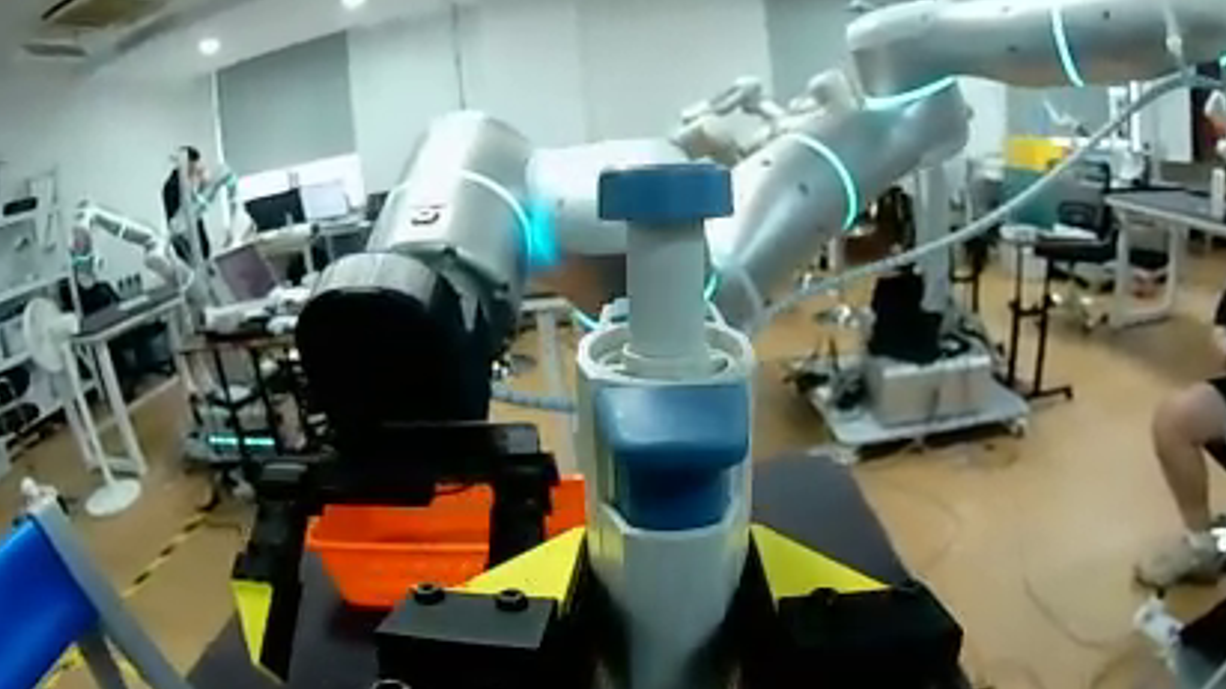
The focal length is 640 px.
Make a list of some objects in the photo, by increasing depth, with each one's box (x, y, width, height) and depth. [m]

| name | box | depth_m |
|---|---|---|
| orange plastic bin | [304, 477, 281, 131] | 0.499 |
| computer monitor | [215, 245, 62, 56] | 1.956 |
| computer monitor | [245, 188, 62, 45] | 4.978 |
| computer monitor | [298, 179, 54, 42] | 5.102 |

